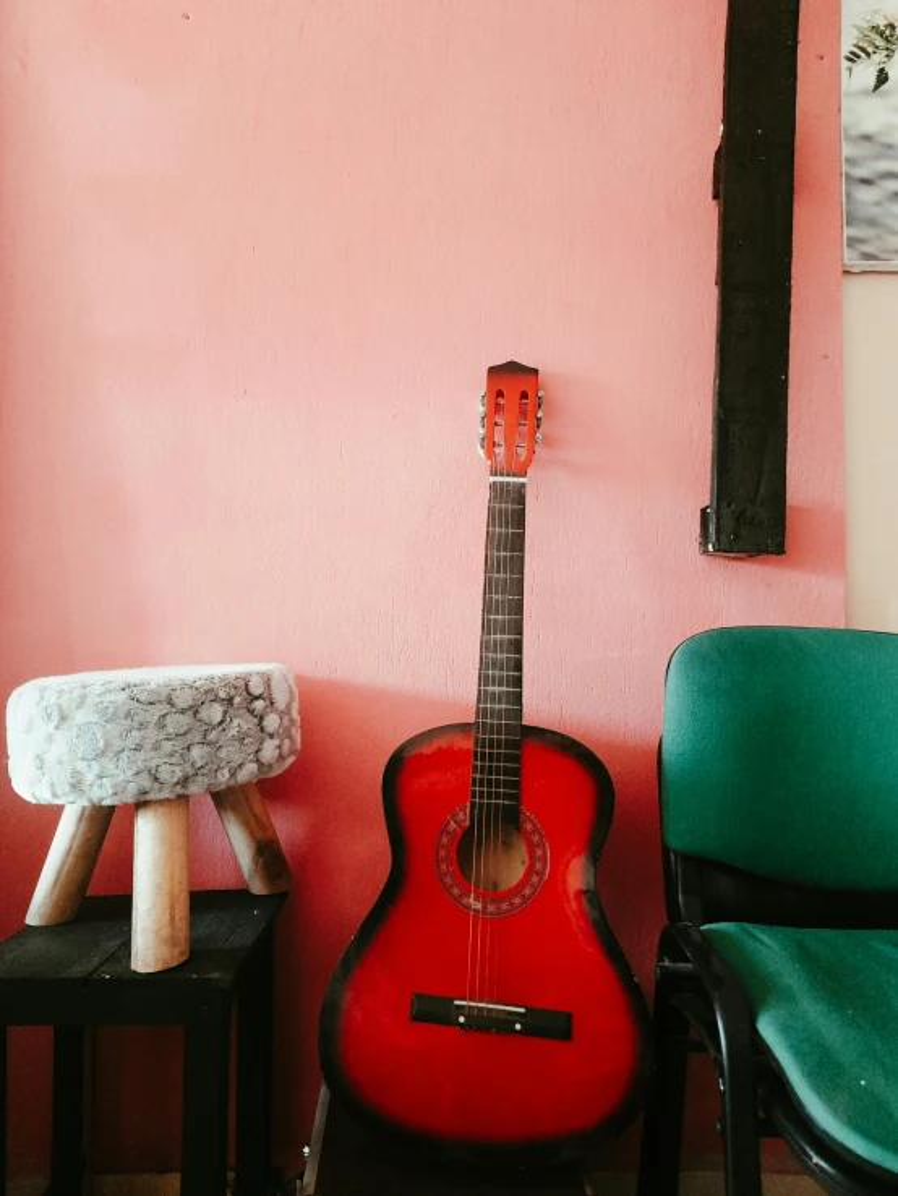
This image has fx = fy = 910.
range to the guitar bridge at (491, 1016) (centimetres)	104.8
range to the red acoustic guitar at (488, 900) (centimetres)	111.5
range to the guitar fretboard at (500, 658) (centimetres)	118.3
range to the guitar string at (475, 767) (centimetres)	114.8
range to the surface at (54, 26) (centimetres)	134.4
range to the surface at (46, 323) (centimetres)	133.7
